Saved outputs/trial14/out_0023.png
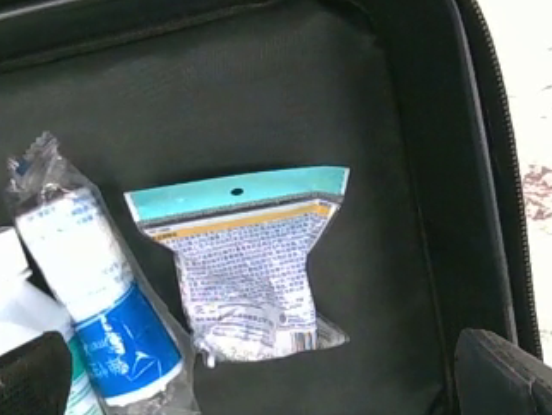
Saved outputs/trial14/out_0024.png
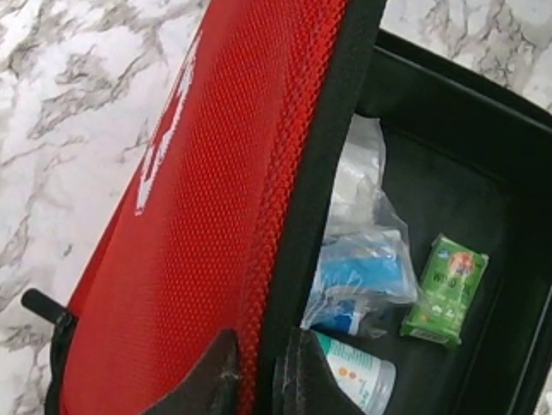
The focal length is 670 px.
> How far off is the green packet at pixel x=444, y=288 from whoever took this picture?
39.6 cm
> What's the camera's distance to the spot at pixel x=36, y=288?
40.7 cm
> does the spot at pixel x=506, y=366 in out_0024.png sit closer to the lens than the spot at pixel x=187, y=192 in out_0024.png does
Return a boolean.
false
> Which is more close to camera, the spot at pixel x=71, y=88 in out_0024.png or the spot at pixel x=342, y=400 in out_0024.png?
the spot at pixel x=342, y=400 in out_0024.png
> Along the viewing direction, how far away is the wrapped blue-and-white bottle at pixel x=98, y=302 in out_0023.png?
24.4 cm
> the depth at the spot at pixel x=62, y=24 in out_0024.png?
46.2 cm
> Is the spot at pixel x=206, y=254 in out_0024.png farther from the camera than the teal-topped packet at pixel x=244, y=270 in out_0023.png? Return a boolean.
false
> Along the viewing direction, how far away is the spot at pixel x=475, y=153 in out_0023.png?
21.3 cm
